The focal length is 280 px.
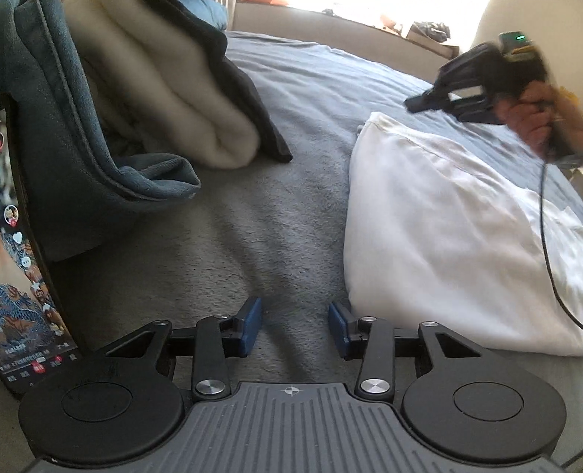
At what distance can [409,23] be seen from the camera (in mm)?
1284

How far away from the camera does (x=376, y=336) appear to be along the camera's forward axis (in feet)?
0.296

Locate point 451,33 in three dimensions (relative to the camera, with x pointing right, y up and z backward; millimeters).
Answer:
(1132, 1455, -1338)

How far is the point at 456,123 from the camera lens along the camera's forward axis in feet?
1.709

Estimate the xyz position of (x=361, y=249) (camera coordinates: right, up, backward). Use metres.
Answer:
(0.047, -0.009, -0.186)

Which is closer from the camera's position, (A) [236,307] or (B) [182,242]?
(A) [236,307]

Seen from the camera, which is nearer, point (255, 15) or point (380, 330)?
point (380, 330)

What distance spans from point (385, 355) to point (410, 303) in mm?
86

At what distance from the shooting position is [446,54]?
129.7 cm

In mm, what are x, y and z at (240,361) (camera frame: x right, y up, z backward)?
(-27, -66, -136)

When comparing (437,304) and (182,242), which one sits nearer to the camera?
(437,304)

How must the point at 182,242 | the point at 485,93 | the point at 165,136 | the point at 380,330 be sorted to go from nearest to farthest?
1. the point at 380,330
2. the point at 182,242
3. the point at 165,136
4. the point at 485,93

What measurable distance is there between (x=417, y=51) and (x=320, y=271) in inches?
69.51

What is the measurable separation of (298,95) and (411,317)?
1.225 ft

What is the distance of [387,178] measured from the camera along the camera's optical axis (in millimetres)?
244

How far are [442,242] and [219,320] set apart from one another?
6.81 inches

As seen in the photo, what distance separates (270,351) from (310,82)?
1.550 feet

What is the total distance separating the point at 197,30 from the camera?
149 mm

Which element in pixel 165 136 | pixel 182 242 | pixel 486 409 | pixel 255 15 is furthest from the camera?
pixel 255 15

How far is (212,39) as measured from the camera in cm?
15.9

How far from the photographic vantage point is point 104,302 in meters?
0.137

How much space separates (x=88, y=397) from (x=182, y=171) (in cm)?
13.6

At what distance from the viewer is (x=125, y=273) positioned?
6.04 inches
